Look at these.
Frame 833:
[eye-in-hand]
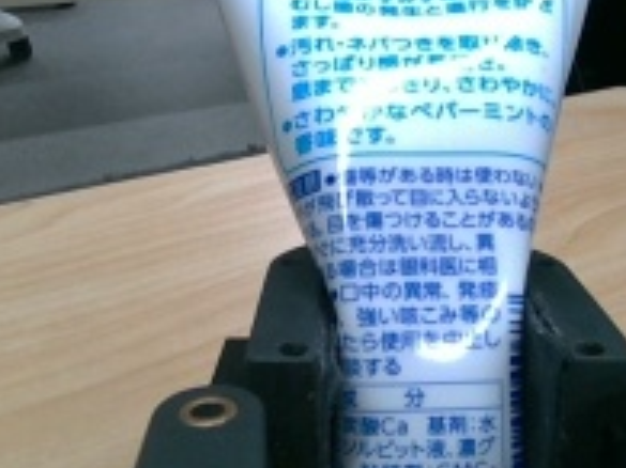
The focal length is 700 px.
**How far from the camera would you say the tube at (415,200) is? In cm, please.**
Approximately 8.8 cm.

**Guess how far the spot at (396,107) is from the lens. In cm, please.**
Approximately 9.0 cm.

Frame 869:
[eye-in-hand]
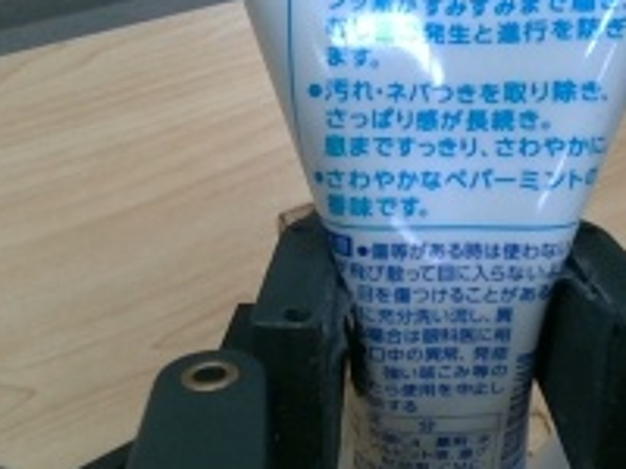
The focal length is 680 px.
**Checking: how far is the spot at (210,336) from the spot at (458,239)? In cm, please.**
Approximately 15.9 cm.

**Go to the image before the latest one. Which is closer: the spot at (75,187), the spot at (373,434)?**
The spot at (373,434).

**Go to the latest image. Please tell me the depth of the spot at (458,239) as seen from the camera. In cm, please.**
Approximately 8.3 cm.

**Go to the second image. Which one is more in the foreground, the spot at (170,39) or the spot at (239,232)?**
The spot at (239,232).

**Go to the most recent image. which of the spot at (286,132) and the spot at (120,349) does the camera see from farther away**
The spot at (286,132).

